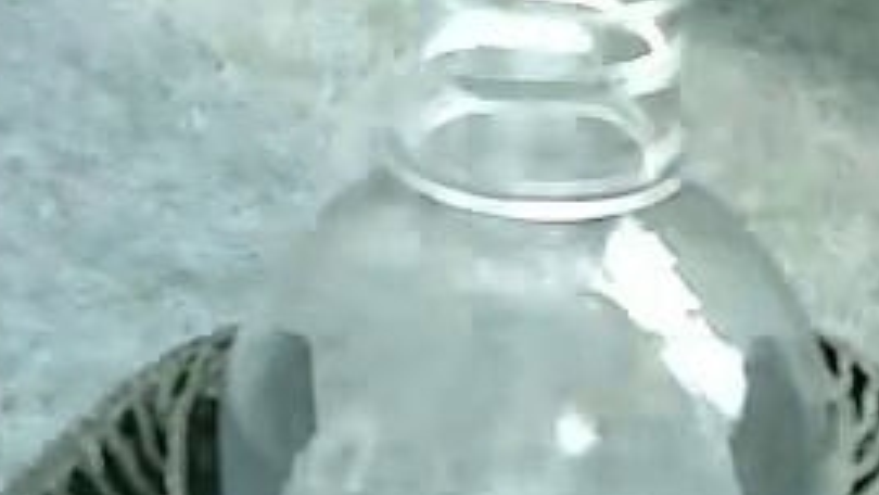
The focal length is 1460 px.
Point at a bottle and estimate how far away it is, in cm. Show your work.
Location: (519, 415)
Edge pixels: (226, 391), (818, 404)
Span in pixels = √((818 − 226)² + (404 − 391)²) = 592 px
Physical span ≈ 4.5 cm
Depth = focal length × physical span / span in pixels = 1460 × 4.5 / 592 = 11.1 cm
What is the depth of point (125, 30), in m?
0.309
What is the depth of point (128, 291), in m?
0.252
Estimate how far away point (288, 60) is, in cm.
30.6
